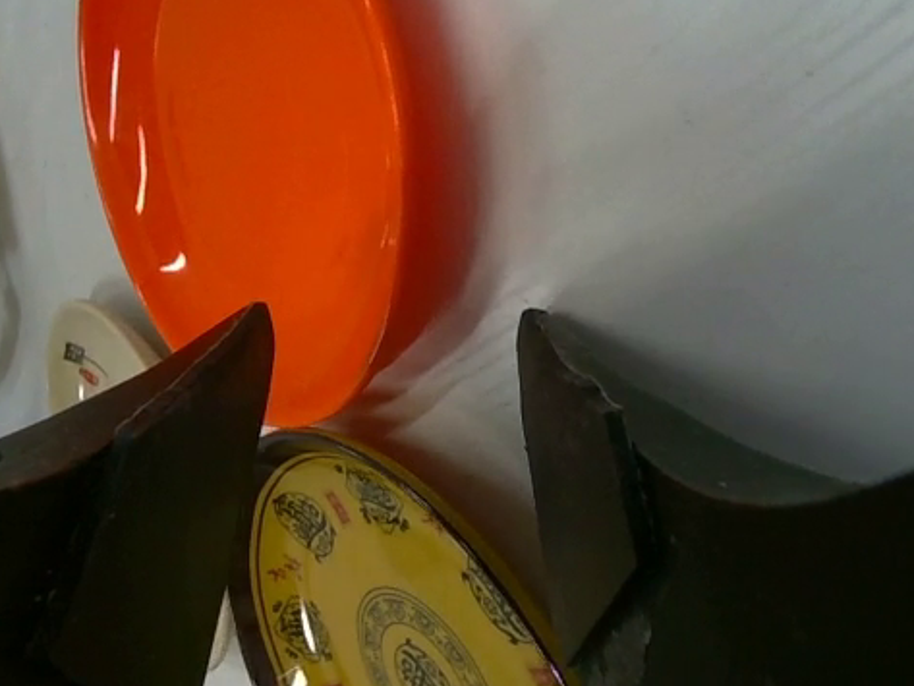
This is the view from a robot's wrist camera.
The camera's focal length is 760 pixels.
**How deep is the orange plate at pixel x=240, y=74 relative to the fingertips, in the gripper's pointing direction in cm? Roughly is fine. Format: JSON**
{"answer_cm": 7}

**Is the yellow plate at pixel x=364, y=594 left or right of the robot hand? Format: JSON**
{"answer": "left"}

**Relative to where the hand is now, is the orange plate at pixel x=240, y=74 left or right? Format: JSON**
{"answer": "left"}

